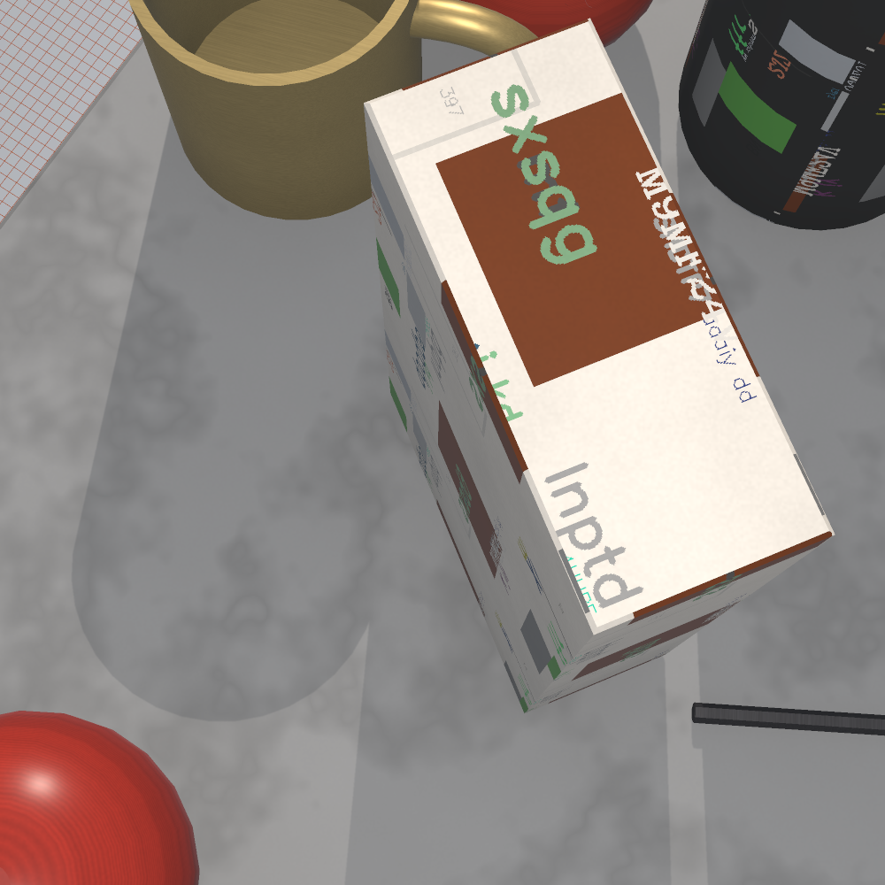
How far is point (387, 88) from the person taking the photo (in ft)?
1.258

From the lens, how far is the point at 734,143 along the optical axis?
403 mm

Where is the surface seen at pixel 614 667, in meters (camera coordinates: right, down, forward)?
(0.039, 0.051, 0.361)

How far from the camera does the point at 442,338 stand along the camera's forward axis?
270 mm

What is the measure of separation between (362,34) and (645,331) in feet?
0.751

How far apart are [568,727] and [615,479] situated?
0.588ft

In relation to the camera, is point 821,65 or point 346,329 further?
point 346,329

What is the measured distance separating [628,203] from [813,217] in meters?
0.187

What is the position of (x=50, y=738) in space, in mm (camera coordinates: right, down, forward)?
(-86, 65, 346)

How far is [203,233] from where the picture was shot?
0.433 m

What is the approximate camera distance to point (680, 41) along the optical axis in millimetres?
447

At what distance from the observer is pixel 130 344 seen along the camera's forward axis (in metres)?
0.425

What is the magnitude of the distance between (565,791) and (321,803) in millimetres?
61

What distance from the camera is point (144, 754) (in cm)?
36.5

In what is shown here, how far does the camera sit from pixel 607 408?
239 mm

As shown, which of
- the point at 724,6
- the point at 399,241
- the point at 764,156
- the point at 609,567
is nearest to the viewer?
the point at 609,567

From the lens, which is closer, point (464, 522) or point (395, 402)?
point (464, 522)
